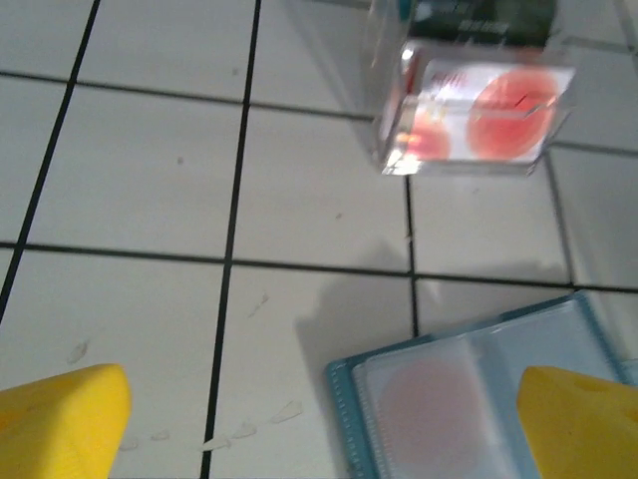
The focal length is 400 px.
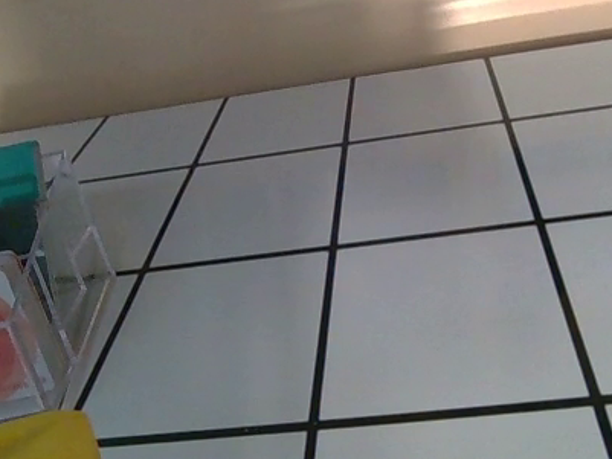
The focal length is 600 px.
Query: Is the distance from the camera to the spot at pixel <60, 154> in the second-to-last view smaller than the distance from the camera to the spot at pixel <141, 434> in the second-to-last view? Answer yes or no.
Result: No.
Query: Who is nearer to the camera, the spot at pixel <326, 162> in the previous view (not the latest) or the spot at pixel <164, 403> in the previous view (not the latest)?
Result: The spot at pixel <164, 403> in the previous view (not the latest).
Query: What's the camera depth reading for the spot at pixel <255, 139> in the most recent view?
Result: 41 cm.
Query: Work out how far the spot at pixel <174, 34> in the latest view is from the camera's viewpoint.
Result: 49 cm.
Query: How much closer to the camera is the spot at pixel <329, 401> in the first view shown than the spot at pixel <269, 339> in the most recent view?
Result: 7 cm.
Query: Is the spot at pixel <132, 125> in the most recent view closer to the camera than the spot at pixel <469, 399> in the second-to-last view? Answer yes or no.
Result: No.
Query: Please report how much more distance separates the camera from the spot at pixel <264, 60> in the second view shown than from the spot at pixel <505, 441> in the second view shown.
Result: 30 cm.
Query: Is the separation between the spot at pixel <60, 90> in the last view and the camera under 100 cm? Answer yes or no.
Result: Yes.
